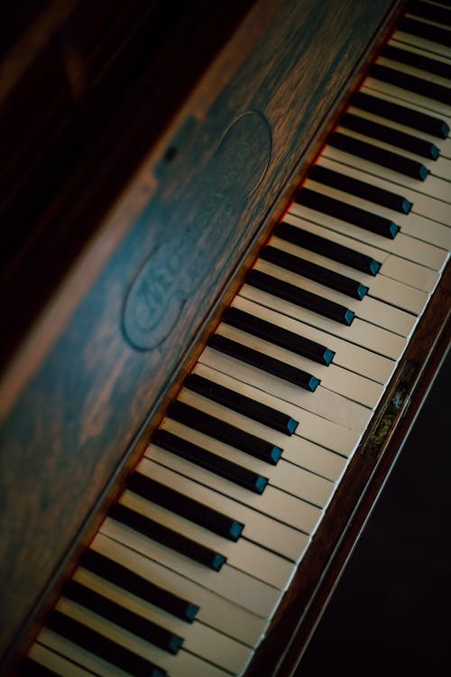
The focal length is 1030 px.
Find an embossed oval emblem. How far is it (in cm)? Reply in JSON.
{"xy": [197, 232], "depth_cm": 74.0}
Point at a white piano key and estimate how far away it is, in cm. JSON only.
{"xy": [199, 573], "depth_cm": 76.6}
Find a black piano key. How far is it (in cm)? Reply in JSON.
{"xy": [123, 616], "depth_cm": 75.6}
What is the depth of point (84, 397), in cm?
69.4
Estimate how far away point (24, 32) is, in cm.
63.6
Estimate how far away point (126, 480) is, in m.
0.790
